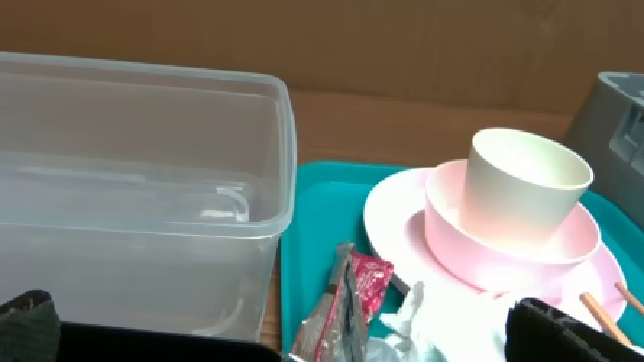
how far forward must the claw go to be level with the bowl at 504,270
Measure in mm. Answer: Roughly 164 mm ahead of the tips.
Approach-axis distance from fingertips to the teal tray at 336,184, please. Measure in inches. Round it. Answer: 12 in.
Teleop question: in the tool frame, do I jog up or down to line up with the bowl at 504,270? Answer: In gripper coordinates, the vertical direction toward the bowl at 504,270 is down.
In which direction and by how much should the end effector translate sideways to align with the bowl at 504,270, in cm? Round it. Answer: Looks like 14 cm to the right.
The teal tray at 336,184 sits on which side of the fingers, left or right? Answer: The answer is right.
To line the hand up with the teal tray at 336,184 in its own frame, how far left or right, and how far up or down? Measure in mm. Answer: The gripper should go 46 mm to the right and 144 mm down.
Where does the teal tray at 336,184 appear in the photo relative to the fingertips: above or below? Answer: The teal tray at 336,184 appears above the fingertips in the photo.
